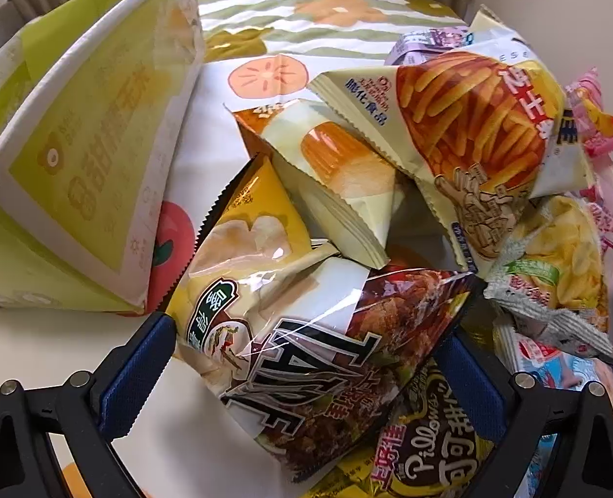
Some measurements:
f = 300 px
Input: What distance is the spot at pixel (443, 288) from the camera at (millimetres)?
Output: Somewhere near 80 mm.
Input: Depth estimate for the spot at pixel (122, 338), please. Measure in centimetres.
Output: Approximately 14.8 cm.
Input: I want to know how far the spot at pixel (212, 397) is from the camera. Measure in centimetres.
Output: Close to 13.8 cm.
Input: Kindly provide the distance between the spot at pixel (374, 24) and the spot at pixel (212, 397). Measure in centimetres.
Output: Just about 93.1 cm.
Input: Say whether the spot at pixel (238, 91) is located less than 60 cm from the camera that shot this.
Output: yes
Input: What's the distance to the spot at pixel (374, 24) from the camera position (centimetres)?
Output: The camera is 67.5 cm from the spot at pixel (374, 24).
